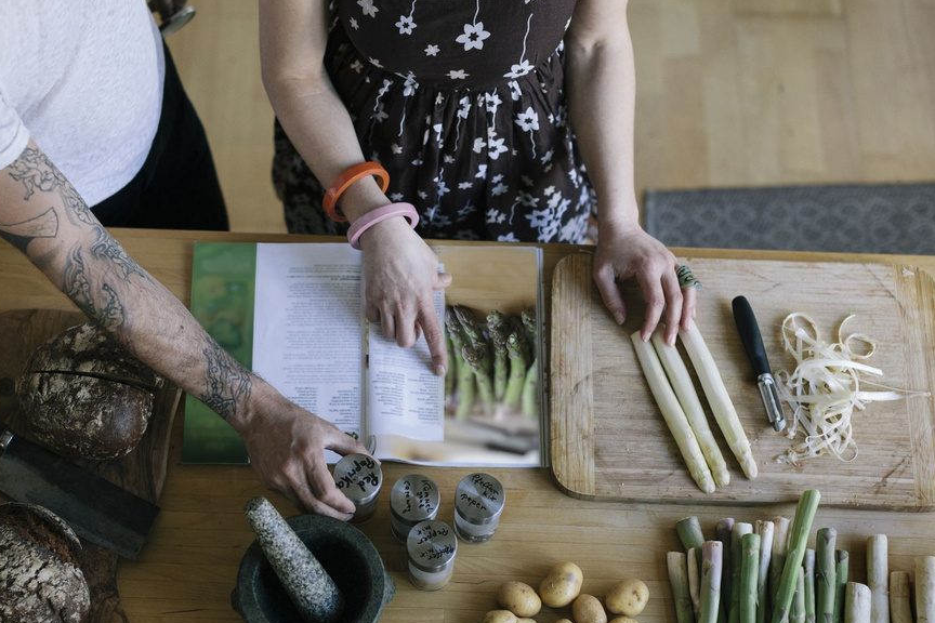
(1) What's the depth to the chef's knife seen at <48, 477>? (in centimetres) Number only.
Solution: 133.6
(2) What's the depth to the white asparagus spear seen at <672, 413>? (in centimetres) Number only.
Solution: 137.9
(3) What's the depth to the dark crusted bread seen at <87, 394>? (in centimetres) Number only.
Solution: 129.5
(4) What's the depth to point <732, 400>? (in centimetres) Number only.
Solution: 139.9
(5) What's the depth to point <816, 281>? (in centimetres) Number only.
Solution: 147.4
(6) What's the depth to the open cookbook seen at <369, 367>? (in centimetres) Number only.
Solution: 143.3
